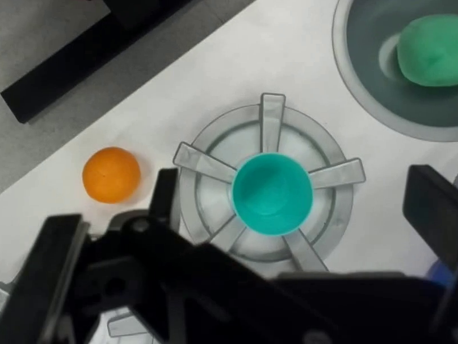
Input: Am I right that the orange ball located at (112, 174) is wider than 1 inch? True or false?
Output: True
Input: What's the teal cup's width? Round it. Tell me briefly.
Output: About 2 inches across.
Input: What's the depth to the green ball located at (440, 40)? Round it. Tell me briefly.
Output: That's 13 inches.
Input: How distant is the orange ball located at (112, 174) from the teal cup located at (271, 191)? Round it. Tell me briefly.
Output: Looks like 5 inches.
